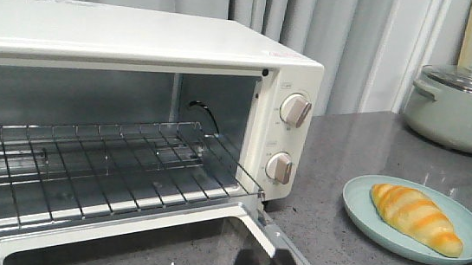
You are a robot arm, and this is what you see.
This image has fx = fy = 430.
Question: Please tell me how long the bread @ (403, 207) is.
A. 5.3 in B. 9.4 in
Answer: A

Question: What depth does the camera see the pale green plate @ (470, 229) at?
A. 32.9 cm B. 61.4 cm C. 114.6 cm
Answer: B

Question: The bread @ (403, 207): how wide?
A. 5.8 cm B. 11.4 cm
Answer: A

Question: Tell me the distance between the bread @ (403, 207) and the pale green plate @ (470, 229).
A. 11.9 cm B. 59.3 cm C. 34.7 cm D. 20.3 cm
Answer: A

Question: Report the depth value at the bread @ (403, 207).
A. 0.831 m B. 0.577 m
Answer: B

